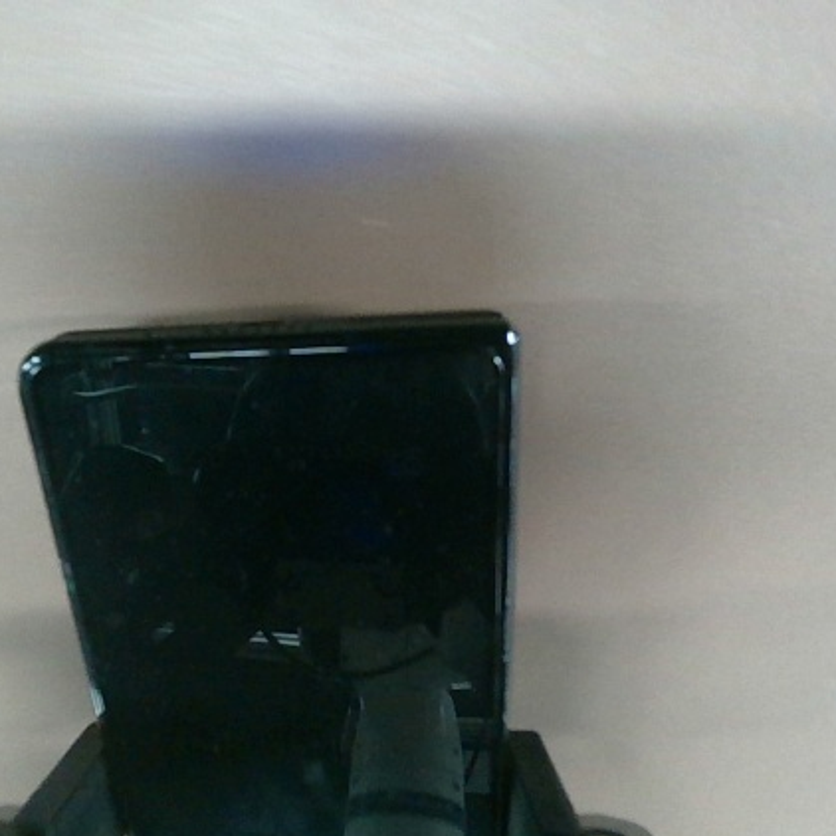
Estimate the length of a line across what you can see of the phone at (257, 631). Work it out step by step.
Real size ≈ 6.9 cm
Edges: (80, 631), (506, 631)
Apparent size = 506 - 80 = 426 px
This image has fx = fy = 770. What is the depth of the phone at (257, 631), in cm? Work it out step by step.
Depth = focal length · real size / apparent size = 770 · 6.9 / 426 = 12.5 cm
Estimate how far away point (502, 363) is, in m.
0.11
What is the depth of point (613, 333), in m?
0.14
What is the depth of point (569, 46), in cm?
11.9
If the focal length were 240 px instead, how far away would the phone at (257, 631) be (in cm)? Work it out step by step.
Depth = focal length · real size / apparent size = 240 · 6.9 / 426 = 3.9 cm
